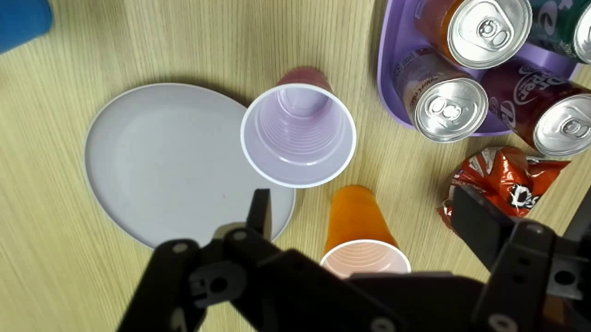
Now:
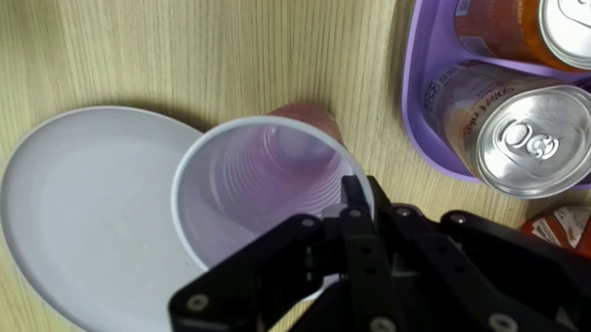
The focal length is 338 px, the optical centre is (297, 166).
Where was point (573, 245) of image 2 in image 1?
[488, 172]
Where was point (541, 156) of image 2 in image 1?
[451, 118]
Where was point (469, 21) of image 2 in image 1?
[421, 24]
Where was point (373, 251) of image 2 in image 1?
on the gripper
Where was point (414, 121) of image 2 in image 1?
[386, 91]
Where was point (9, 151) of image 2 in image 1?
[87, 117]
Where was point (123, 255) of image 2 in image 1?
[176, 191]
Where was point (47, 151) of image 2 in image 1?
[118, 116]
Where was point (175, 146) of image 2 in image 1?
[214, 110]
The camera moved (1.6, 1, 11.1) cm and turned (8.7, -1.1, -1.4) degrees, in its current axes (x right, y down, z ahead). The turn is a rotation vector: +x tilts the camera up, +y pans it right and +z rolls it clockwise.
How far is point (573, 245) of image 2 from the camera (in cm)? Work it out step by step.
In image 1: (488, 172)
Lens distortion: small
Without the rotation = (488, 172) rotated by (-8.7, 1.1, 1.4) degrees = (499, 229)
Disparity in x = 499 - 573 = -74 px
Pixels from centre = 499 - 297 = 202 px
Depth = (focal length * move right - pixels from centre * move ahead) / disparity = (338 * 1.6 - 202 * 11.1) / (-74) = (540.8 - 2242.2) / (-74) = -1701.4 / (-74) = 23.0 cm
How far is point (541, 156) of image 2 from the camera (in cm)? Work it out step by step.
In image 1: (451, 118)
Lens distortion: small
Without the rotation = (451, 118) rotated by (-8.7, 1.1, 1.4) degrees = (458, 173)
Disparity in x = 458 - 541 = -83 px
Pixels from centre = 458 - 297 = 161 px
Depth = (focal length * move right - pixels from centre * move ahead) / disparity = (338 * 1.6 - 161 * 11.1) / (-83) = (540.8 - 1787.1) / (-83) = -1246.3 / (-83) = 15.0 cm
